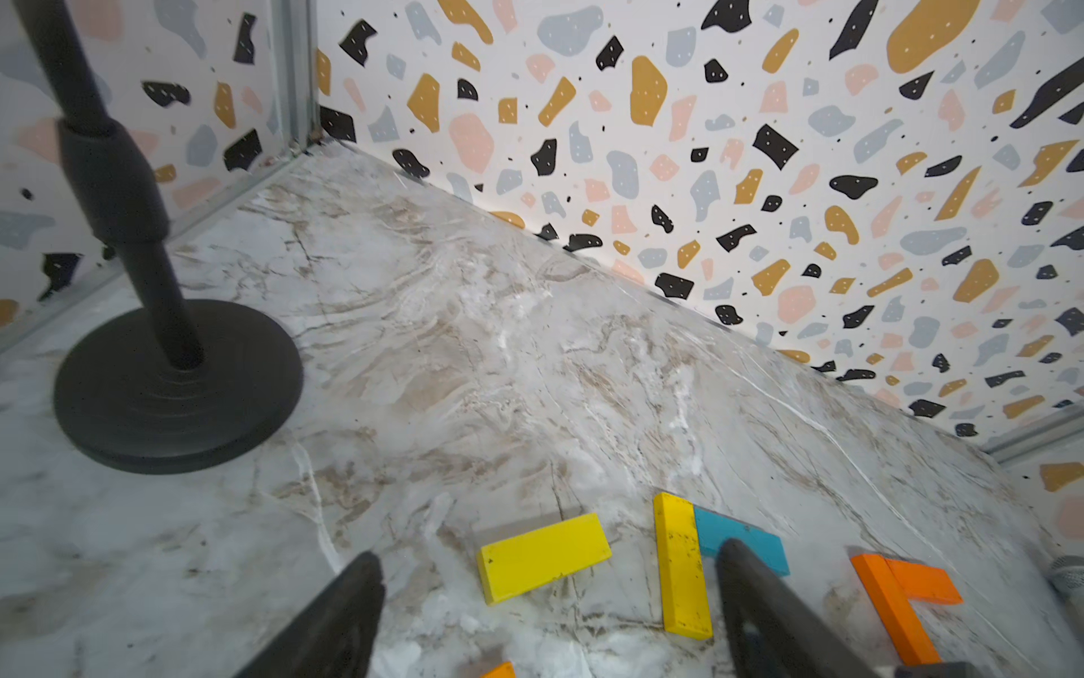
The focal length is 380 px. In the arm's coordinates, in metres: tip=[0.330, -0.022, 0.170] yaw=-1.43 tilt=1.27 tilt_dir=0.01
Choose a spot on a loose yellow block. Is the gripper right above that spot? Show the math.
Loose yellow block: pixel (542, 558)
Going straight down, the gripper lands at: (420, 662)
Offset right in the picture ≈ 0.066 m
Offset up in the picture ≈ 0.051 m
Picture right, in the arm's axes = (cos(yaw), sin(yaw)) = (cos(-1.43), sin(-1.43)) = (0.140, -0.990)
Picture up, in the arm's axes = (-sin(yaw), cos(yaw)) = (0.990, 0.140)
Move = offset right · picture right + offset up · picture up = 0.066 · (0.140, -0.990) + 0.051 · (0.990, 0.140) = (0.060, -0.058) m
New position = tip + move = (0.330, -0.022) + (0.060, -0.058) = (0.390, -0.080) m
Length of the move = √(0.060² + (-0.058)²) = 0.083 m
Lined up (within 0.02 m)? 0.083 ≥ 0.02, so no
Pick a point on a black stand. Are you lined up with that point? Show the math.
Black stand: pixel (175, 387)
Going straight down, the gripper lands at: (420, 662)
Offset right in the picture ≈ -0.164 m
Offset up in the picture ≈ 0.109 m
Picture right, in the arm's axes = (cos(yaw), sin(yaw)) = (cos(-1.43), sin(-1.43)) = (0.140, -0.990)
Picture up, in the arm's axes = (-sin(yaw), cos(yaw)) = (0.990, 0.140)
Move = offset right · picture right + offset up · picture up = -0.164 · (0.140, -0.990) + 0.109 · (0.990, 0.140) = (0.085, 0.178) m
New position = tip + move = (0.330, -0.022) + (0.085, 0.178) = (0.415, 0.156) m
Length of the move = √(0.085² + 0.178²) = 0.197 m
Lined up (within 0.02 m)? 0.197 ≥ 0.02, so no
